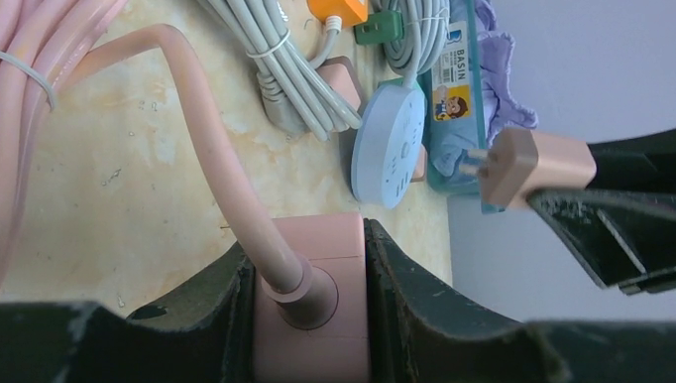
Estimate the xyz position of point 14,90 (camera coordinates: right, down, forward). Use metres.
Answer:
(-0.101, -0.031, 0.125)

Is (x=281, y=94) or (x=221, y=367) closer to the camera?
(x=221, y=367)

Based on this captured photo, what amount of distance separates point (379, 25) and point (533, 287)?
535 millimetres

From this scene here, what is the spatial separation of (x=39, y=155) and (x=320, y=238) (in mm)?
116

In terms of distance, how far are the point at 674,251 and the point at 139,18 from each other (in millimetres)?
295

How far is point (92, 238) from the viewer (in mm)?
165

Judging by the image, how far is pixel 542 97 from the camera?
28.53 inches

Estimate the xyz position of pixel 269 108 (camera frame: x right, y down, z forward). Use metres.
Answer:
(-0.043, -0.052, 0.264)

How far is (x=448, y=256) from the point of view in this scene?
684mm

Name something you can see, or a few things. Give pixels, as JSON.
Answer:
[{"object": "pink cord", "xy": [215, 148]}]

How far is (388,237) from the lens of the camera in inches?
4.92

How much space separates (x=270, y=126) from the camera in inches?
10.90

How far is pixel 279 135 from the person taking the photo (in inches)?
11.26

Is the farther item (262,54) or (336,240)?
(262,54)

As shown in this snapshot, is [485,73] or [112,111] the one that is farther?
[485,73]

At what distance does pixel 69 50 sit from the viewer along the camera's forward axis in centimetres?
14.1

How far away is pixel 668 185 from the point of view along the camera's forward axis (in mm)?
251

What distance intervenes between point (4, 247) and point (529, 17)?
2.655ft
